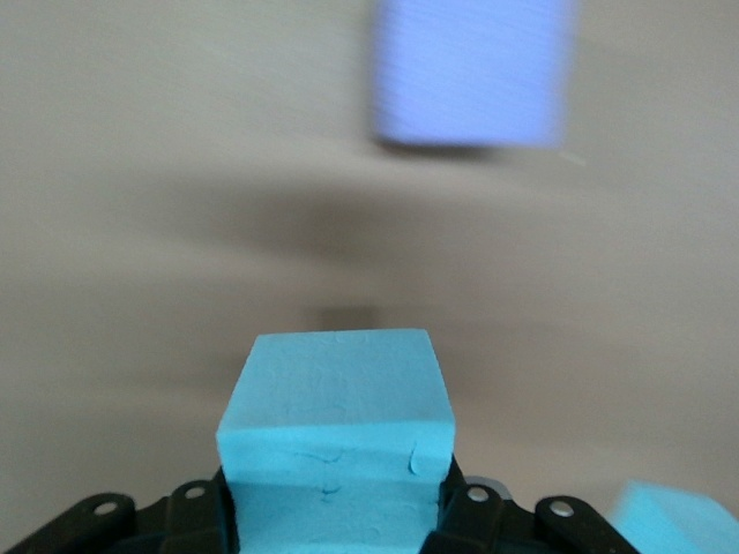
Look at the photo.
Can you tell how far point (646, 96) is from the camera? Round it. Depth: 9 inches.
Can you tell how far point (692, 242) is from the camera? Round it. Depth: 10 inches.
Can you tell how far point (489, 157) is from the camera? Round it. Depth: 9 inches.
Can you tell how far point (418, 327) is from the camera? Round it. Depth: 10 inches.
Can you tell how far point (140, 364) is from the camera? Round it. Depth: 10 inches.
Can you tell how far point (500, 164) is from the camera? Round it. Depth: 9 inches.
